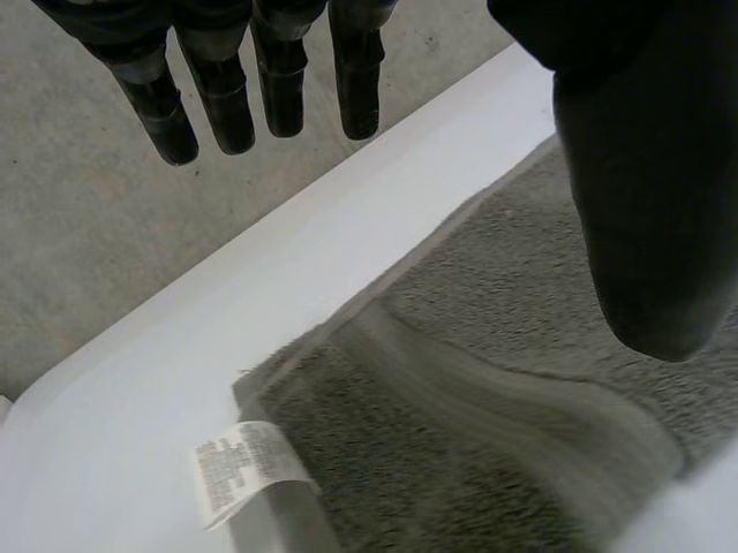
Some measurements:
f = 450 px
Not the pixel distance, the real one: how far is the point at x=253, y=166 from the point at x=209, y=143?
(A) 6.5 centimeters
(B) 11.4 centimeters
(A) 6.5 centimeters
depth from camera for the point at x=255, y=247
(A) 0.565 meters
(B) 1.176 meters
(A) 0.565 meters
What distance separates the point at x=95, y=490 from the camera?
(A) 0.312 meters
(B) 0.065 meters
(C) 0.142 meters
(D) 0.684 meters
(A) 0.312 meters
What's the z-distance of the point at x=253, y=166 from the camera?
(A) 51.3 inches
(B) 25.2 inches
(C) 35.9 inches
(B) 25.2 inches
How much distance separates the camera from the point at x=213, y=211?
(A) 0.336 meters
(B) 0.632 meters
(B) 0.632 meters
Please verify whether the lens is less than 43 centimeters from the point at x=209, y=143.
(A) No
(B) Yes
(A) No
